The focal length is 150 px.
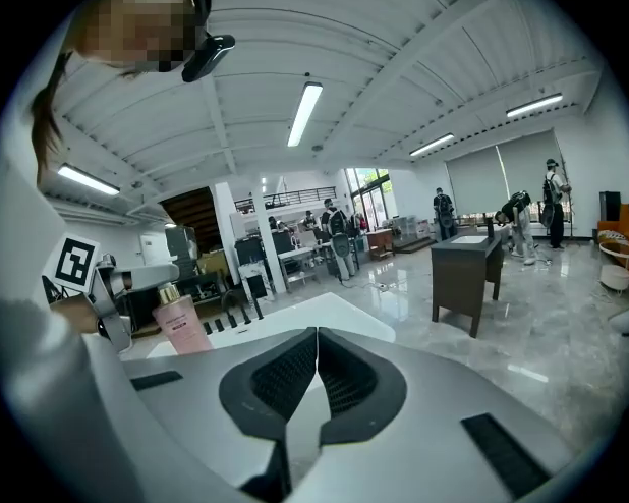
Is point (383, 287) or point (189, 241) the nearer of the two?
point (383, 287)

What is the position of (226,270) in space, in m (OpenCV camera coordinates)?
(-1.934, 0.412, 3.120)

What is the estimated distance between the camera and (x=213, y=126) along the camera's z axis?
165.0cm

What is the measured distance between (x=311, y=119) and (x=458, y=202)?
15.145ft

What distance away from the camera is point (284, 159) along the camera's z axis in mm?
3222

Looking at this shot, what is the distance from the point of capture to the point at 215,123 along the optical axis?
142.3cm

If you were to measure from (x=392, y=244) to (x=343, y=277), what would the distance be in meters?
2.010

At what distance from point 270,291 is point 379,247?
3.027 meters

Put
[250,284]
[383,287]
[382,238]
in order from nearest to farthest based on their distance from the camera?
[383,287] < [250,284] < [382,238]

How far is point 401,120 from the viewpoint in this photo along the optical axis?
225.0 centimetres

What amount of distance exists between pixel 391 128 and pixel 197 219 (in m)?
5.132

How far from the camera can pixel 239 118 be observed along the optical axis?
5.537 ft

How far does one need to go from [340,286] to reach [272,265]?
1494mm

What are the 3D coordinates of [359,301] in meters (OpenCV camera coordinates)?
(0.657, 0.735, 2.128)

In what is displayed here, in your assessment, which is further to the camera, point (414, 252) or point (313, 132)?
point (414, 252)

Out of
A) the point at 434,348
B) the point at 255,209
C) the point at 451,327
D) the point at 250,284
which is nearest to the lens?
the point at 434,348

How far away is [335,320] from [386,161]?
5017 millimetres

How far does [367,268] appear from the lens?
143.15 inches

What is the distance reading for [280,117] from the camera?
1.896 m

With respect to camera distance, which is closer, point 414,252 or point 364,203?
point 414,252

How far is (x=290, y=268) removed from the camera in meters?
3.595

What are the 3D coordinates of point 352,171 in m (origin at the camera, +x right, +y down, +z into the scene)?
(1.365, -2.888, 5.099)

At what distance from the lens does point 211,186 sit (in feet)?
9.733
